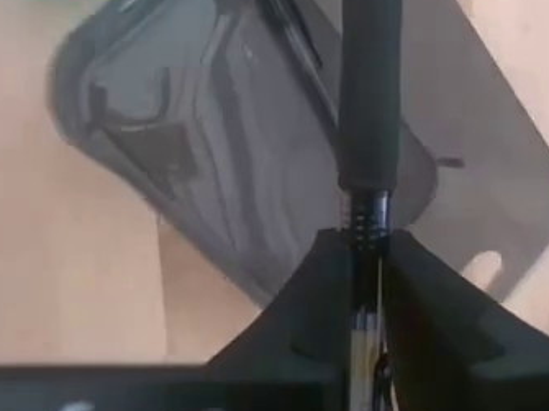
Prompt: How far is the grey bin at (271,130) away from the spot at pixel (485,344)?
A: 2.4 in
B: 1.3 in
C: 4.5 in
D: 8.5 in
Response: D: 8.5 in

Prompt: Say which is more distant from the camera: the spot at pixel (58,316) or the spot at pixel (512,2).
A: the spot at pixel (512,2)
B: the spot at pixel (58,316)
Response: A: the spot at pixel (512,2)

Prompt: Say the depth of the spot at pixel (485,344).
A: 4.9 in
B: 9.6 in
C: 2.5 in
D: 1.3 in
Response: C: 2.5 in

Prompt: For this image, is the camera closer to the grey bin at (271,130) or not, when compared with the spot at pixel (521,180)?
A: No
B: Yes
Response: B: Yes

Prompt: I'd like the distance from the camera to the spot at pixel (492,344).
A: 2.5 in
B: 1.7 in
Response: A: 2.5 in

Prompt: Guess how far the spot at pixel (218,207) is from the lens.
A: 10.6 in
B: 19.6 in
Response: A: 10.6 in

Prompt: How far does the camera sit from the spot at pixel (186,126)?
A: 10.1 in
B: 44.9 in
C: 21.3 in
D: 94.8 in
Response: A: 10.1 in

